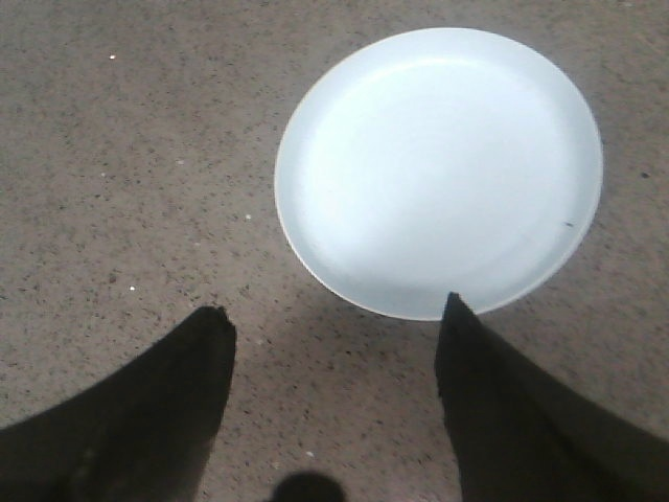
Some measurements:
| the point at [429, 335] vs the point at [301, 48] closest | point at [429, 335] |
| measured depth of the point at [303, 270] (mm) | 313 |
| closest between the point at [350, 428] and the point at [321, 117] | point at [350, 428] |
| depth to the point at [112, 172] (mm) | 366 |
| the point at [255, 186] distance from lens (mm) | 338 |
| the point at [350, 428] distance from the point at [301, 48] (mm) | 253 |
